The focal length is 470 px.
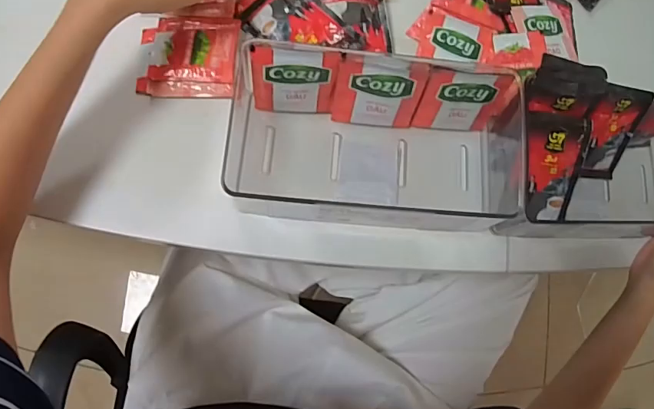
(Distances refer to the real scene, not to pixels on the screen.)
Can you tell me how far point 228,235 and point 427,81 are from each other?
188 mm

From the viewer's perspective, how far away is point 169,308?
1.718 ft

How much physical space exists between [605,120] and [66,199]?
45.2 centimetres

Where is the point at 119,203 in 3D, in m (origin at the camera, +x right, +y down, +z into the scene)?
(-0.161, 0.004, 0.344)

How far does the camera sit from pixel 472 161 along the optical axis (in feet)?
1.268

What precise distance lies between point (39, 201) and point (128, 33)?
0.579 feet

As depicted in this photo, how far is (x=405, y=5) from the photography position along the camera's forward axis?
16.33 inches

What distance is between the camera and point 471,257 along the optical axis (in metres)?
0.375

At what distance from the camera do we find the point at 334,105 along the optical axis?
1.179ft

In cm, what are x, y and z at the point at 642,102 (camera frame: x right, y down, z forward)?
(27.7, -7.0, 33.5)

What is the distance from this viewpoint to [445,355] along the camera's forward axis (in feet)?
1.834

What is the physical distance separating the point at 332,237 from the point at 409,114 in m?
0.113

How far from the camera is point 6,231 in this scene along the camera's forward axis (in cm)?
28.0

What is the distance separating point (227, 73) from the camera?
36.9cm

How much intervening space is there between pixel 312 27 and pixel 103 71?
190 mm

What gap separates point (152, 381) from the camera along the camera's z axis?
0.485 m

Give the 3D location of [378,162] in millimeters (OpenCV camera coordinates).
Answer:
(41, -33, 377)
